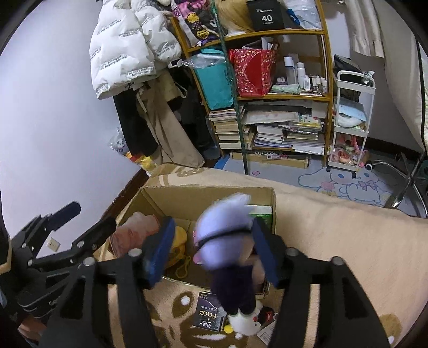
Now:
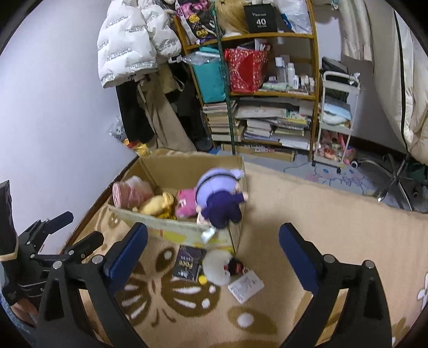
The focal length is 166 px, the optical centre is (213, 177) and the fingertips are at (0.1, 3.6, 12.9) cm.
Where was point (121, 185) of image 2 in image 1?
[120, 232]
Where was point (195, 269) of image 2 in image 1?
[220, 320]
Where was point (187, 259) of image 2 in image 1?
[210, 309]
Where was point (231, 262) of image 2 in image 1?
[262, 312]
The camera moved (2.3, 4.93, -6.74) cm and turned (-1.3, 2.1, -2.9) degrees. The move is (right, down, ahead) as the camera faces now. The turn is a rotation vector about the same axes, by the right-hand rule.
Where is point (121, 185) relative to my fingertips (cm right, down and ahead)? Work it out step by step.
Match in image 1: (120, 232)
Lens distortion: too large to triangulate
Estimated depth ~ 26.5 cm
Right of the camera ~ -16.5 cm
Down from the camera ~ 1.5 cm
From the fingertips = (right, down, depth) - fingertips = (-16.5, 1.5, 26.5) - (0.1, 3.6, 12.9) = (-16.6, -2.1, 13.6) cm
If I closed now, would that point be between the fingertips? no
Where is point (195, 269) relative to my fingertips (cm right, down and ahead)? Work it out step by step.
Match in image 1: (220, 320)
Lens distortion: too large to triangulate
Estimated depth ~ 24.8 cm
Right of the camera ~ -3.0 cm
Down from the camera ~ 15.5 cm
From the fingertips = (right, down, depth) - fingertips = (-3.0, 15.5, 24.8) - (0.1, 3.6, 12.9) = (-3.1, 11.9, 11.9) cm
If I closed now, would that point be between the fingertips? no
